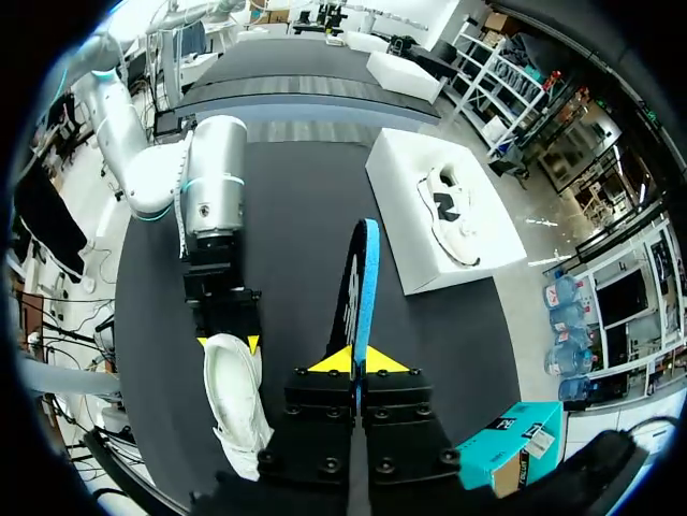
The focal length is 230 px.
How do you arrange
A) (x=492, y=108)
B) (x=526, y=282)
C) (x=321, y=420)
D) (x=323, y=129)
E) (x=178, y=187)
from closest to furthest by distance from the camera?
(x=321, y=420)
(x=178, y=187)
(x=323, y=129)
(x=526, y=282)
(x=492, y=108)

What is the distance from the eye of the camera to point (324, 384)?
0.077 meters

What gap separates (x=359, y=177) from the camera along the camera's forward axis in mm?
571

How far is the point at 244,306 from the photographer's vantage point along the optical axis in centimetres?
31.4

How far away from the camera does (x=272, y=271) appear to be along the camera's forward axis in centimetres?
41.4

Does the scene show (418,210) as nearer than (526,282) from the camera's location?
Yes

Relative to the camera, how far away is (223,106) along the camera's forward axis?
0.637 meters

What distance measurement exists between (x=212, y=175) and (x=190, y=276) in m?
0.144

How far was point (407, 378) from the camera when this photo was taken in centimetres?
8.2

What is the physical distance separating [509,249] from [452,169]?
266 mm

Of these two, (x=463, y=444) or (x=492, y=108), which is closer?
(x=463, y=444)

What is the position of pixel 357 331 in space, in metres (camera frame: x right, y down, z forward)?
(-0.001, 0.031, 0.100)

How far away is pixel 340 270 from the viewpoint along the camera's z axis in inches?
17.95

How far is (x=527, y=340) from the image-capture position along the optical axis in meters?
1.521

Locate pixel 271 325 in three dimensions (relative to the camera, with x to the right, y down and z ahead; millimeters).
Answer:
(-160, 109, 376)

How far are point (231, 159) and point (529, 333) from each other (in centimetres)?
230.6

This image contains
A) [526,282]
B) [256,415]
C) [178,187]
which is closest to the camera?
[178,187]

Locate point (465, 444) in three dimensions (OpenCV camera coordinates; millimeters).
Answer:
(244, 416, 354)

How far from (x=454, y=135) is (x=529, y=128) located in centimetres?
114.4

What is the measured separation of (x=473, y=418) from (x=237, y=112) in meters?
1.320

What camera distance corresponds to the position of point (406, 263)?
45.2cm

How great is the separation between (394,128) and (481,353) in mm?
1050

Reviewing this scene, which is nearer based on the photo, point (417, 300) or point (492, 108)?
point (417, 300)
